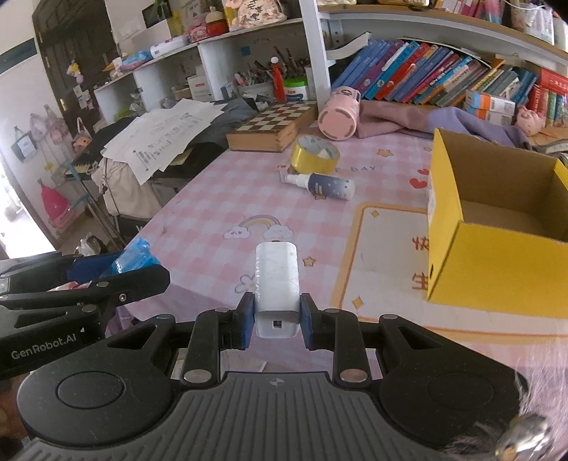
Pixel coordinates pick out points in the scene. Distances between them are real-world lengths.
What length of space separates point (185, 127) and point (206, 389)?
780 mm

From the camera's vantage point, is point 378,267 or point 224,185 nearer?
point 378,267

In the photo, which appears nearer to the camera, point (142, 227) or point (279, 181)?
point (279, 181)

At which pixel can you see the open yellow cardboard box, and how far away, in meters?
(497,280), 0.192 meters

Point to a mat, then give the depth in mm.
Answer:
(383, 248), 325 mm

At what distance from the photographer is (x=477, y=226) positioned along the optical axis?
0.170 m

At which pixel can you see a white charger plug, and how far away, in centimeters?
(277, 284), 13.7 centimeters

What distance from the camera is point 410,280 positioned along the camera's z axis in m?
0.282

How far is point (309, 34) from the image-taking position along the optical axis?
0.533m

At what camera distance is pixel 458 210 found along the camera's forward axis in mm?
183

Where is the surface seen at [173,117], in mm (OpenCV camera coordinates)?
(-337, -393, 772)

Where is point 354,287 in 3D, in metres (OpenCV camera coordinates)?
(0.092, 0.059, 0.293)

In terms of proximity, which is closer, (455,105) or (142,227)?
(455,105)

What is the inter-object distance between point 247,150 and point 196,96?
0.519 meters

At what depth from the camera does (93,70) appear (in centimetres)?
121.0

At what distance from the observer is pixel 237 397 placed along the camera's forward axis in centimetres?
4.9

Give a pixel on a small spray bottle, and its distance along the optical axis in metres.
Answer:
[325,184], 0.408 metres

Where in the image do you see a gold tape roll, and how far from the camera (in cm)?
(314, 154), 43.0 cm

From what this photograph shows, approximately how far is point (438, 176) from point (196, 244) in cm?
36.1

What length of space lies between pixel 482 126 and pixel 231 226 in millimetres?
650

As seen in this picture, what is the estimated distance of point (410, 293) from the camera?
26.9cm

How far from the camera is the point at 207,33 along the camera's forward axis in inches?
26.48
